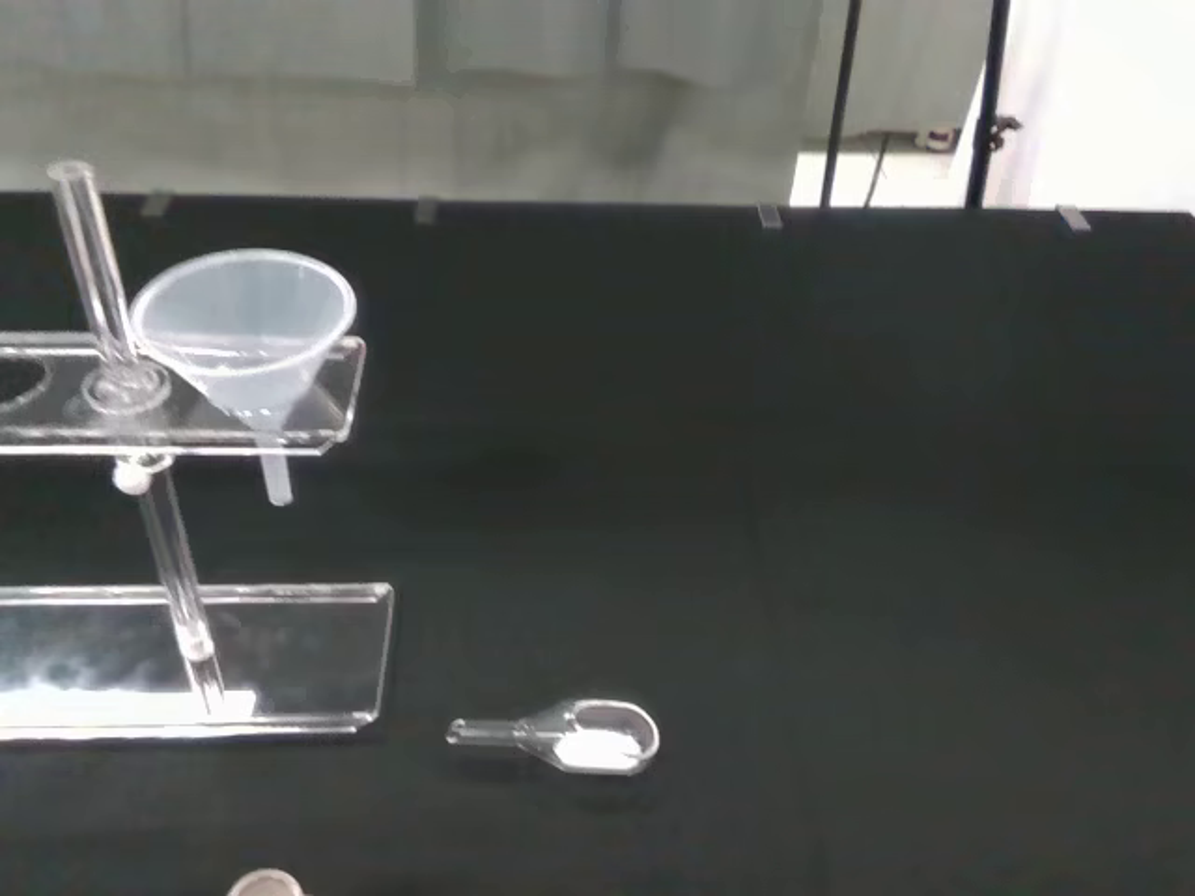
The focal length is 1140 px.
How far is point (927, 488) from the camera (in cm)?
75.4
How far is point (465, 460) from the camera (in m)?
0.756
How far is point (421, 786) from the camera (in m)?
0.562
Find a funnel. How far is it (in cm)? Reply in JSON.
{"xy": [243, 322], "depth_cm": 51.7}
